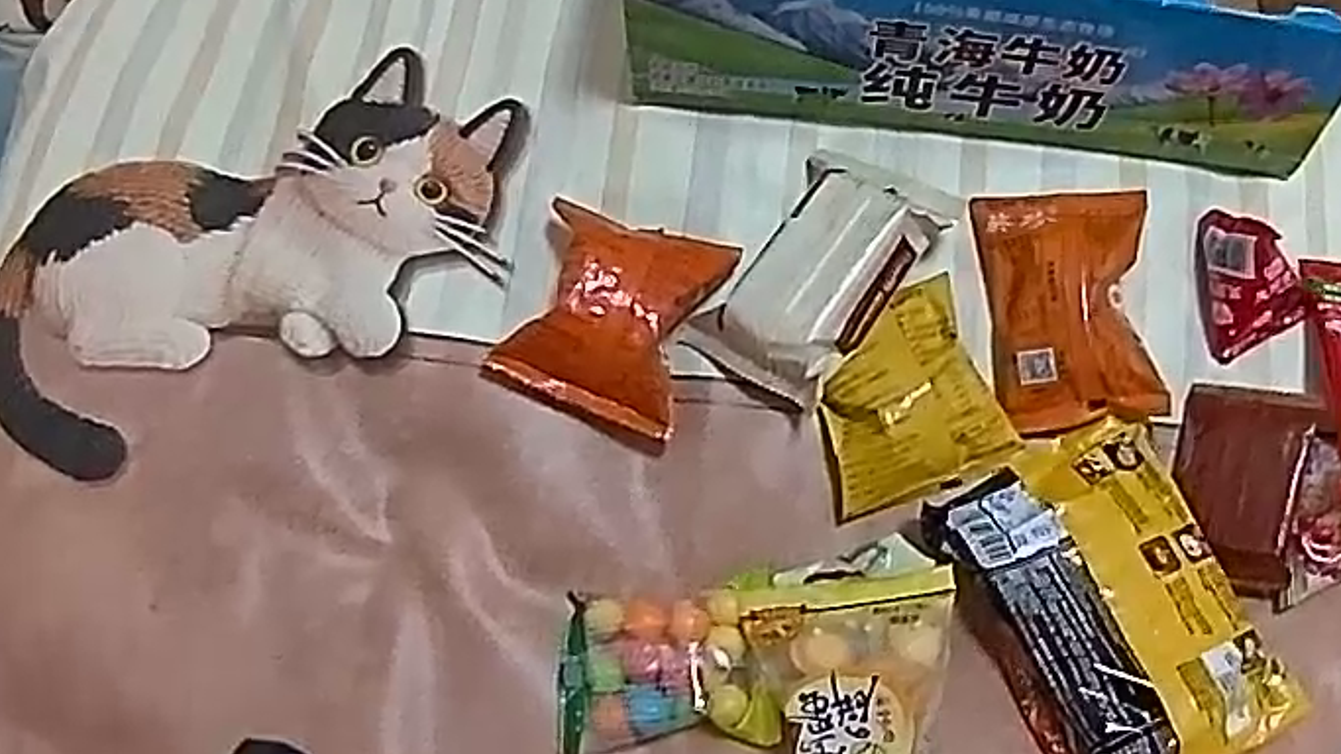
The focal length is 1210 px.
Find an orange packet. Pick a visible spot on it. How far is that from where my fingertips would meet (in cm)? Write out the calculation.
Where the fingertips would meet: pixel (821, 707), depth ≈ 13.1 cm
Orange packet: pixel (613, 321), depth ≈ 50.5 cm
Ahead = object depth - fingertip depth = 50.5 - 13.1 = 37.4 cm
Right of the fingertips ≈ -8.8 cm
Down from the fingertips ≈ -6.5 cm
Straight-line distance = sqrt(ahead^2 + right^2 + down^2) = sqrt(37.4^2 + (-8.8)^2 + (-6.5)^2) = 39.0 cm
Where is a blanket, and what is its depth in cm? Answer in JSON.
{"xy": [427, 552], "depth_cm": 50.0}
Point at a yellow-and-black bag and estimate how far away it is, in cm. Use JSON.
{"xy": [1143, 611], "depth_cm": 48.8}
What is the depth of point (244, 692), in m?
0.461
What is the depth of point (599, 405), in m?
0.514
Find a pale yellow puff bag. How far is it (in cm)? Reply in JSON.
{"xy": [868, 749], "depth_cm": 45.3}
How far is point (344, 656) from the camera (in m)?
0.477
